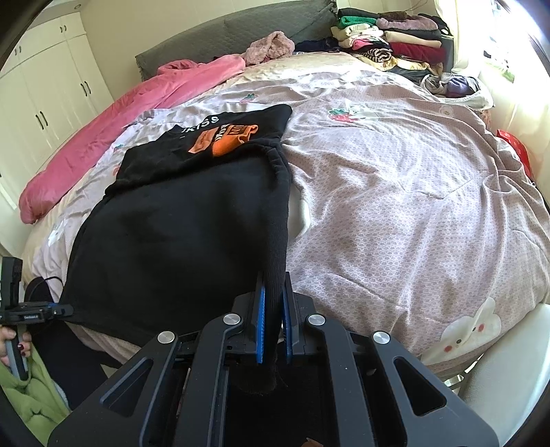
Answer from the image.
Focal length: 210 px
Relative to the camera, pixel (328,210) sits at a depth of 196 mm.
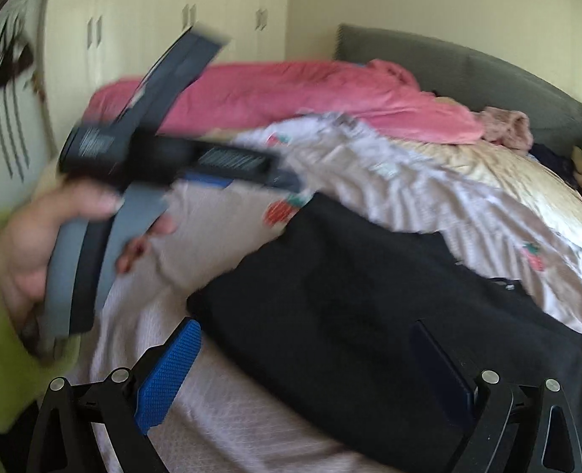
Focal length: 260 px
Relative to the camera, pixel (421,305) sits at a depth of 197 mm.
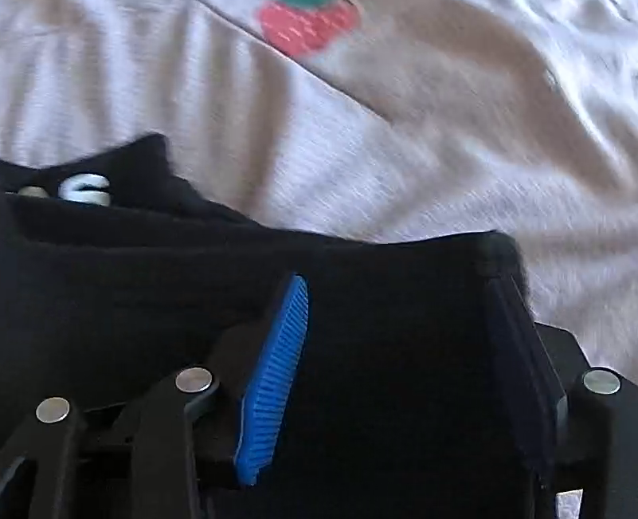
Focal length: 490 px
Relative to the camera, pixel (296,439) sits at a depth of 129 mm.
